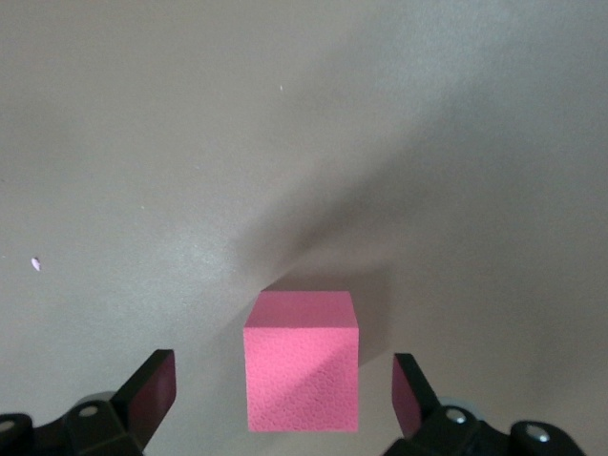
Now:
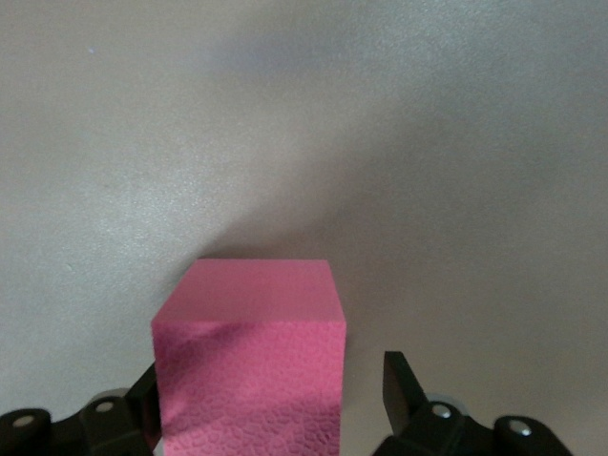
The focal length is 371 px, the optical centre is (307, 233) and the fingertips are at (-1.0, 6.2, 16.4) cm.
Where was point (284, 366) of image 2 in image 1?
[321, 356]
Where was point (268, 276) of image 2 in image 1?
[309, 301]
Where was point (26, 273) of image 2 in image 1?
[160, 306]
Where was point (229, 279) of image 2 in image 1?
[287, 302]
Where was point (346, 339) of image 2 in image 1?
[361, 339]
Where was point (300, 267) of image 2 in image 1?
[330, 296]
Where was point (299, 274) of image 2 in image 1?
[329, 300]
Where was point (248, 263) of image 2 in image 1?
[297, 293]
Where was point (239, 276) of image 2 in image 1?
[293, 301]
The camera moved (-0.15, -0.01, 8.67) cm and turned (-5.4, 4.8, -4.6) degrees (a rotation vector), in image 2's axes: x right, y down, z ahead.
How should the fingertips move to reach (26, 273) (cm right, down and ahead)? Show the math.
In image 1: (160, 306)
Lens distortion: small
Without the rotation = (160, 306) rotated by (5.4, -4.8, 4.6) degrees = (121, 259)
Parallax in x = 121 − 26 = 95 px
Pixels from centre = 121 − 307 = -186 px
Depth = (focal length × move right − pixels from centre × move ahead) / parallax = (371 × (-0.15) − (-186) × 8.67) / 95 = (-55.65 − (-1612.62)) / 95 = 1556.97 / 95 = 16.4 cm
Right of the camera ≈ -12.6 cm
Down from the camera ≈ 1.8 cm
From the fingertips = (right, down, depth) − fingertips = (-12.6, 1.8, 16.4) − (-1.0, 6.2, 16.4) = (-11.6, -4.4, 0.0) cm
Would closing now pinch that exact spot? no
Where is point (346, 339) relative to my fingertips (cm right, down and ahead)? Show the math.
In image 1: (361, 339)
Lens distortion: small
Without the rotation = (361, 339) rotated by (5.4, -4.8, 4.6) degrees = (322, 304)
Parallax in y = 304 − 339 = -35 px
Pixels from centre = 304 − 233 = 71 px
Depth = (focal length × move down − pixels from centre × move ahead) / parallax = (371 × (-0.01) − 71 × 8.67) / (-35) = (-3.71 − 615.57) / (-35) = -619.28 / (-35) = 17.7 cm
Right of the camera = (x − centre x) × depth / focal length = (346 − 307) × 17.7 / 371 = 1.9 cm
Down from the camera = (y − centre y) × depth / focal length = (339 − 233) × 17.7 / 371 = 5.1 cm
From the fingertips = (right, down, depth) − fingertips = (1.9, 5.1, 17.7) − (-1.0, 6.2, 16.4) = (2.9, -1.1, 1.3) cm
Would closing now pinch that exact spot? maybe
